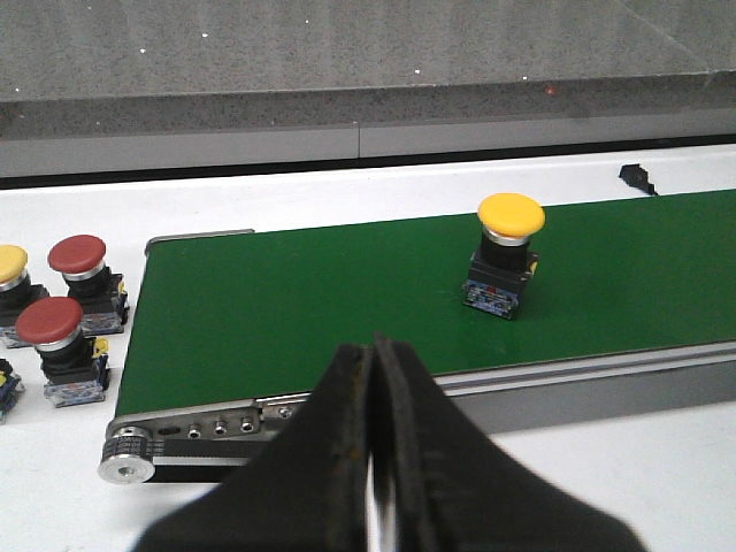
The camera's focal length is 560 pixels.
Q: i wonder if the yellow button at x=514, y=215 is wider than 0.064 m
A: Nope.
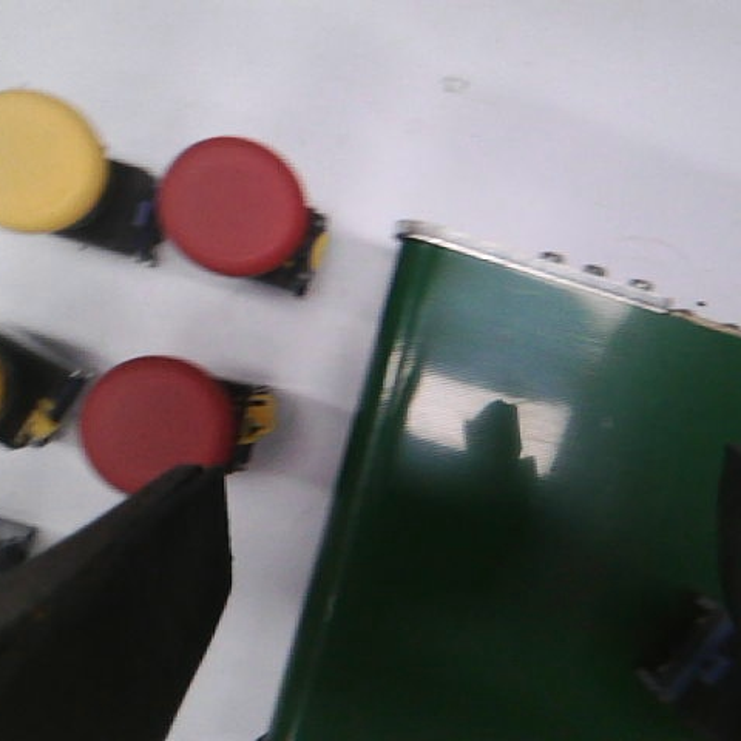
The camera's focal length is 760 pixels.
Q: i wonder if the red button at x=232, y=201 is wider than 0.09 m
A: Nope.
